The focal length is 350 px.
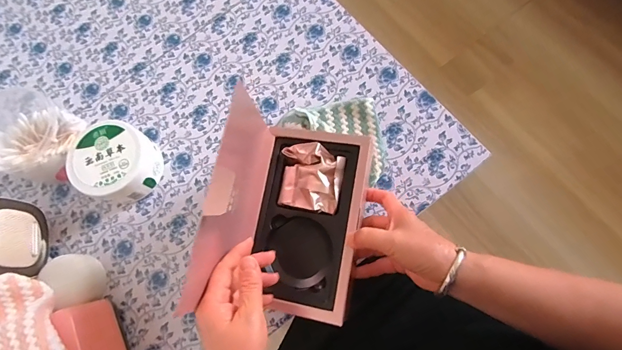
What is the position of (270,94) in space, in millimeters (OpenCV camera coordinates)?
(-55, -110, 473)

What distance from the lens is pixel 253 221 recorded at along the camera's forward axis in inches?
14.70

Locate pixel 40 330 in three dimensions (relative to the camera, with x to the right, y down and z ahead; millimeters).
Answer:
(-255, 146, 326)

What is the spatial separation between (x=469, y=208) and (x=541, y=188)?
0.23 meters

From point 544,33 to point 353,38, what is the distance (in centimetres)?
104.2

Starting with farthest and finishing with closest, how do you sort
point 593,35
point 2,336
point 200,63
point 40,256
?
point 593,35, point 200,63, point 40,256, point 2,336

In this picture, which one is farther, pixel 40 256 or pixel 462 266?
pixel 40 256

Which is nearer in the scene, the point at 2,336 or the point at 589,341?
the point at 589,341

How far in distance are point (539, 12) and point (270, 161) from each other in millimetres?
1279

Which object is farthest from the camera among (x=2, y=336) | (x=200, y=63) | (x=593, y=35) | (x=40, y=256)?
(x=593, y=35)

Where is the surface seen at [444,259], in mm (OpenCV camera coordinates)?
(118, 74, 306)

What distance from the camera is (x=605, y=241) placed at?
950 mm

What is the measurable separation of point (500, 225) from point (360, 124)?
0.73 meters

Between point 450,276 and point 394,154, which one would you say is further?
point 394,154

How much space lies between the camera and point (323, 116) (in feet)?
1.48

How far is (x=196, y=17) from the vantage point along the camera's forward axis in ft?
1.70

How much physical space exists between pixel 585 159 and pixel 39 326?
4.217 ft

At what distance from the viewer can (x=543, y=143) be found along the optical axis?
3.379 ft

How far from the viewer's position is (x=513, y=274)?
0.964 feet

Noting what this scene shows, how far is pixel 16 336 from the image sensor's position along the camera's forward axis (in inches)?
12.87

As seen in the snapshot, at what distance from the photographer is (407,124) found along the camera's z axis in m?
0.45

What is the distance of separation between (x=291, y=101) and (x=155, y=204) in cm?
22.2

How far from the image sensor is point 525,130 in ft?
3.45
